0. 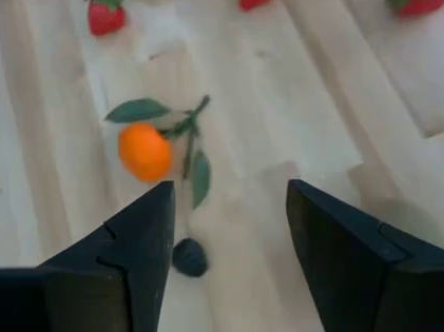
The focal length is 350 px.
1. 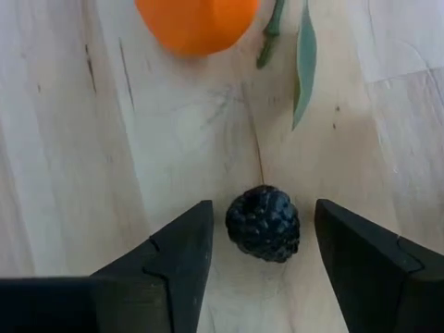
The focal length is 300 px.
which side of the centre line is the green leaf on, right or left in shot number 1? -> Right.
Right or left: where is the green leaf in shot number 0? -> Left.
